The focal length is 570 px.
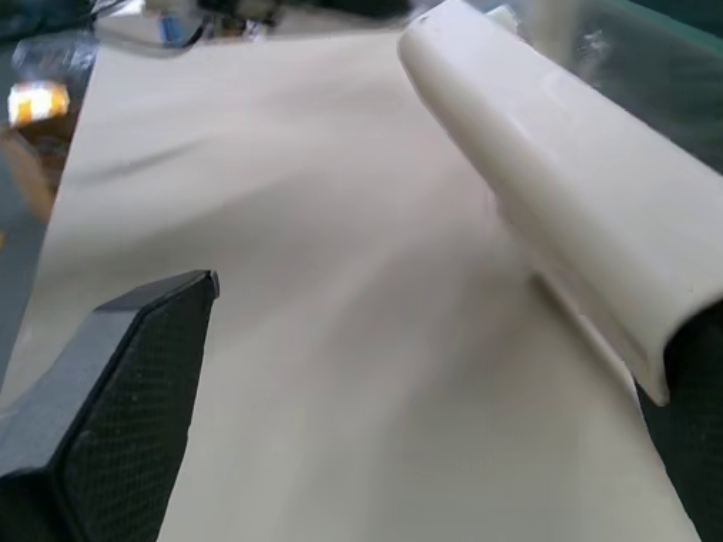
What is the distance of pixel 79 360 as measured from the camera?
70 mm

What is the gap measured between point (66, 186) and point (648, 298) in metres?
0.418

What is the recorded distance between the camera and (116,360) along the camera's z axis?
6.9cm

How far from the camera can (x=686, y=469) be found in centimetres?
7.6

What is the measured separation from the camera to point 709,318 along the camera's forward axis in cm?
7.0

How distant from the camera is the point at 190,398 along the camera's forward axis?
8.9 centimetres

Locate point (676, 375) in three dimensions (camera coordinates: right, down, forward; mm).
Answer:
(43, 14, 75)

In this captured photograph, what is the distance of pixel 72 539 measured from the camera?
61 millimetres

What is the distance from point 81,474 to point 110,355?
0.046 feet

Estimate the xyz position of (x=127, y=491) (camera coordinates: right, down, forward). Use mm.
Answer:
(-28, 26, 70)

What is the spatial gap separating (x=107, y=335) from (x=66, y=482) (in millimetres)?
20

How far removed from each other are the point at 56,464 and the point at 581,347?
9.96 inches

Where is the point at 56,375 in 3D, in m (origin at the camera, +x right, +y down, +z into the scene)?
(-0.036, 0.012, 0.068)

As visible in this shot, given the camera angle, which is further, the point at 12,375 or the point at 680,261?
the point at 12,375

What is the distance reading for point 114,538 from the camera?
67mm

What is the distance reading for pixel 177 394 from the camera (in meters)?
0.085

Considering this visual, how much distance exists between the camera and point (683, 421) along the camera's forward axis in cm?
7.5

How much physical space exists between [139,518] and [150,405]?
0.014 m

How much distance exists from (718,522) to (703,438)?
0.010 meters

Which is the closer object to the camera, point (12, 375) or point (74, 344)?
point (74, 344)
